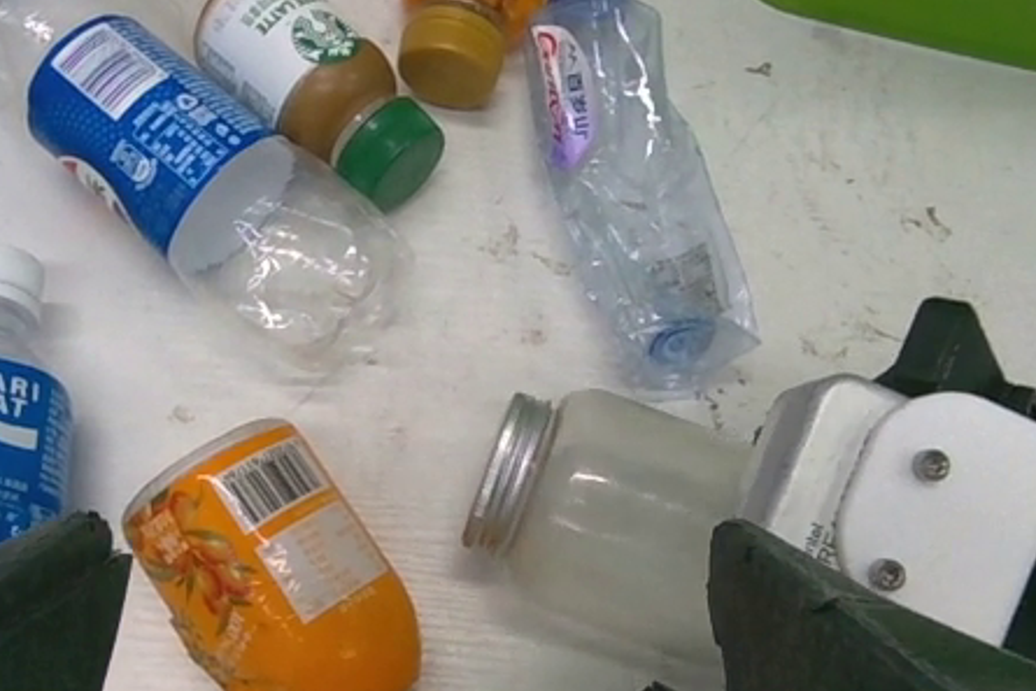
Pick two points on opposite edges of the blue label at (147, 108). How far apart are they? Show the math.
Actual span ~ 5.6 cm
Opposite edges: (82, 183), (188, 62)
Span in the image = sqrt((188 - 82)**2 + (183 - 62)**2) = 161 px
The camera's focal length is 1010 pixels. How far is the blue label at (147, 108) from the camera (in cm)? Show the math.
Depth = focal length * actual span / span in the image = 1010 * 5.6 / 161 = 35.1 cm
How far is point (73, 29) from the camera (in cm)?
35.3
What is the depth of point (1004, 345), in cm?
39.3
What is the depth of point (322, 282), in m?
0.331
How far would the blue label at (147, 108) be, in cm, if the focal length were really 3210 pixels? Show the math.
Depth = focal length * actual span / span in the image = 3210 * 5.6 / 161 = 111.7 cm
